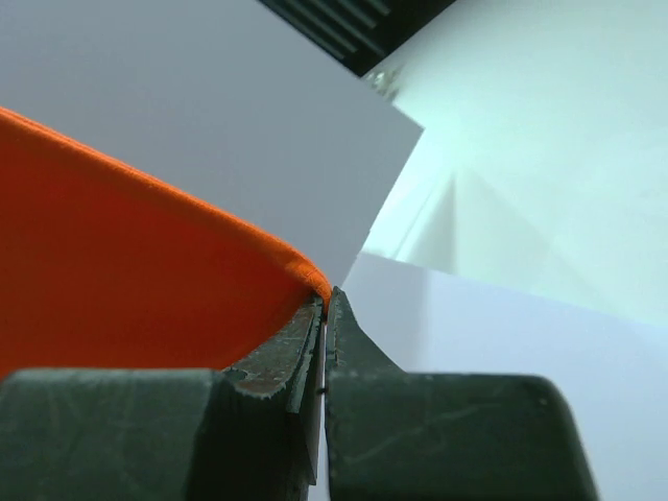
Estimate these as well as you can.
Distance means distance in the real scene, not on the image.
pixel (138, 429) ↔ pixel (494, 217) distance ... 89.7 cm
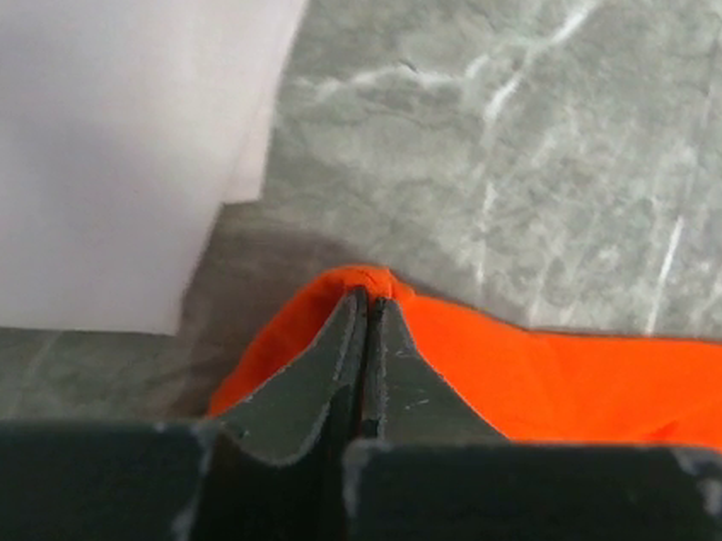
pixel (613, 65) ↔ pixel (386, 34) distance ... 10.6 cm
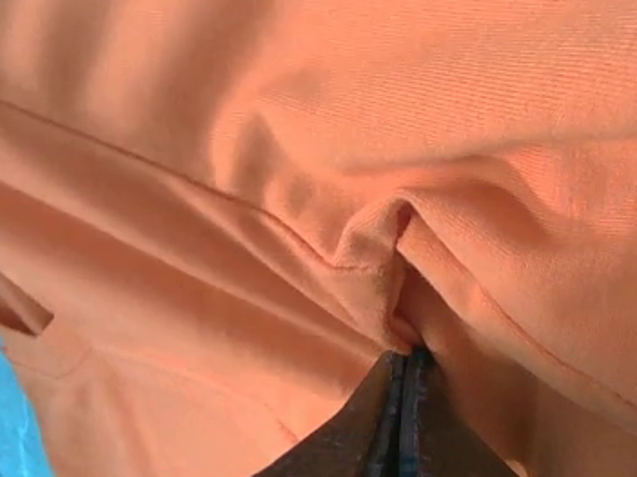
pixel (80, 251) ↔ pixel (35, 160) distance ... 3.1 cm
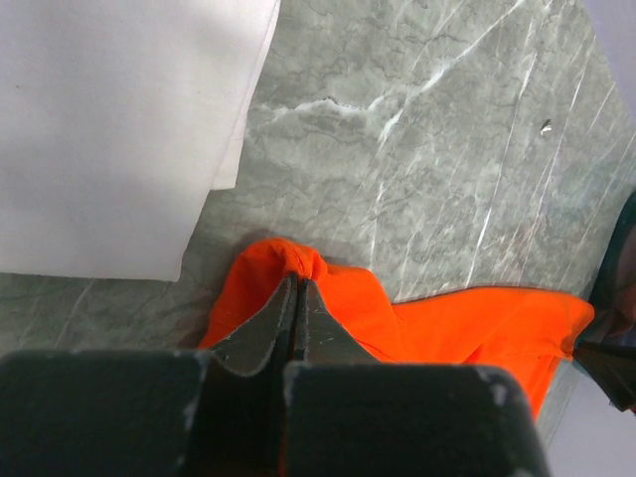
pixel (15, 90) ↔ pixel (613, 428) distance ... 99.0 cm
